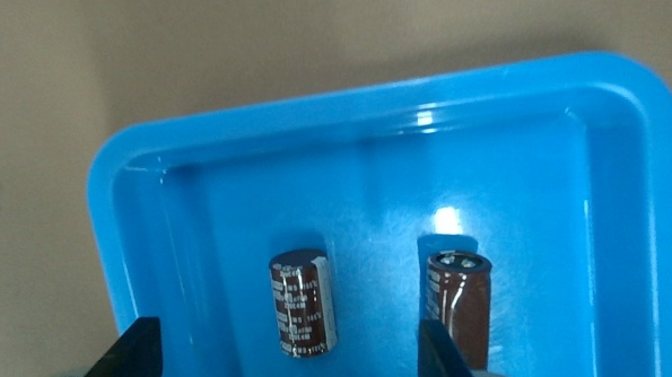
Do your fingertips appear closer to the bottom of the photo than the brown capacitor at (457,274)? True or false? True
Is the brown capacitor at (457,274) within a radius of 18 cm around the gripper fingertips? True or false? True
